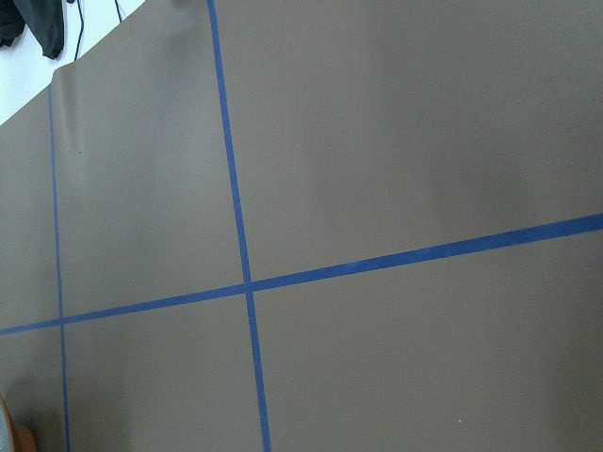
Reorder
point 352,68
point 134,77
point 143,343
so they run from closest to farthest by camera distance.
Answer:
point 352,68
point 143,343
point 134,77

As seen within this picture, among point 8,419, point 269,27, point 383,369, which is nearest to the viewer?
point 383,369

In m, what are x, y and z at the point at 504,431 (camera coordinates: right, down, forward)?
(0.142, 0.145, 0.302)

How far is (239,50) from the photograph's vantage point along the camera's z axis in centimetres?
47.3

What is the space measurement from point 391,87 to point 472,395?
250 mm

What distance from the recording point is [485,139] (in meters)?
0.32

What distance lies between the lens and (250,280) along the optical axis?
448 mm

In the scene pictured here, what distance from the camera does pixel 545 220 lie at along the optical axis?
0.29 meters

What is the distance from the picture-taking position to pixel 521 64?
1.009 feet

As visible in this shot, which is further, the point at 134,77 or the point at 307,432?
the point at 134,77

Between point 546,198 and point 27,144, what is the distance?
32.42 inches

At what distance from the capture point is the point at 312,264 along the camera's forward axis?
404mm

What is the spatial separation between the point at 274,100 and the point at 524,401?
0.34 meters

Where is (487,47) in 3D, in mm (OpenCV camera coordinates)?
(138, -131, 322)

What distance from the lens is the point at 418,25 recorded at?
1.161 ft

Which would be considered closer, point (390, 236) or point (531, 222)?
point (531, 222)

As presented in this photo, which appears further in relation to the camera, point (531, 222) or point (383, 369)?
point (383, 369)

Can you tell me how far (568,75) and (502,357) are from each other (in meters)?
0.20

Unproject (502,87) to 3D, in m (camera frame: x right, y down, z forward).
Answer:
(0.145, -0.100, 0.314)

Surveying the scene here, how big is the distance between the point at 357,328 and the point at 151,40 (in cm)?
45.6

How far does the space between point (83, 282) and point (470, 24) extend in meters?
0.60

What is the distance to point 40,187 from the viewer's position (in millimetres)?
738

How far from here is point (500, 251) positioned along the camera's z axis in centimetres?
31.0
